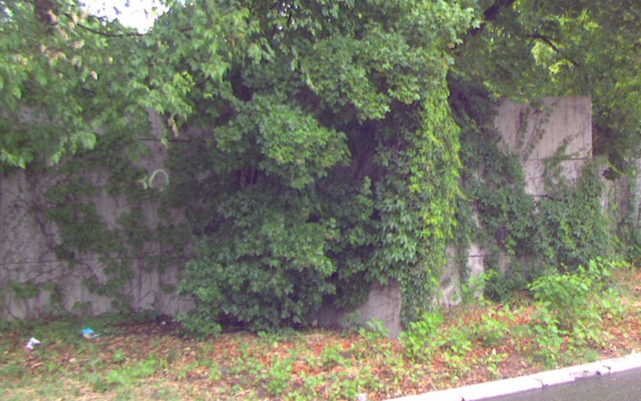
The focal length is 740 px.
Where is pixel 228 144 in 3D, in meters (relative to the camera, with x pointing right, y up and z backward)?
(-0.86, 0.50, -7.10)

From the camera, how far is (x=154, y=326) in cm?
842

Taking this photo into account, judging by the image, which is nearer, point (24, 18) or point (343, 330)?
point (24, 18)

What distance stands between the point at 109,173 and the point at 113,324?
2118 mm

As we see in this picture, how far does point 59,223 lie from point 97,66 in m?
3.31

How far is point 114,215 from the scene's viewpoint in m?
9.75

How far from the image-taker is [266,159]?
701cm

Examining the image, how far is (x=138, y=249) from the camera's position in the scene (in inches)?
387

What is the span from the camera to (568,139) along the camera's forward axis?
1178cm

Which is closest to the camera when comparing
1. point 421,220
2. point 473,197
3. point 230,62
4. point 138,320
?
point 230,62

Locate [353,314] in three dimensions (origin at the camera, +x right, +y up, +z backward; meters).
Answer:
(0.37, -1.23, -8.29)

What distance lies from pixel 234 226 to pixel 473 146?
14.5 ft

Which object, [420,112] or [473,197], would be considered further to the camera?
[473,197]

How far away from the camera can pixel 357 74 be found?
692cm

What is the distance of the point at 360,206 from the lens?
807cm

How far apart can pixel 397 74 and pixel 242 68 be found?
1835mm

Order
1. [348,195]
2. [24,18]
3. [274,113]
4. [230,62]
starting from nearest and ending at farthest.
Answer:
[24,18] → [274,113] → [230,62] → [348,195]

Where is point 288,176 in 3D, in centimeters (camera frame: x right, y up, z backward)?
(-29, 22, -703)

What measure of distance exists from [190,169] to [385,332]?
285 centimetres

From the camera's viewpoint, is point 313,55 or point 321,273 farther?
point 321,273

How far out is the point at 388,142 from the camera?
8.46 m

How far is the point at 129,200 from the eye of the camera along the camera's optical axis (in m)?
9.81

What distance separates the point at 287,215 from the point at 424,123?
1.73 metres
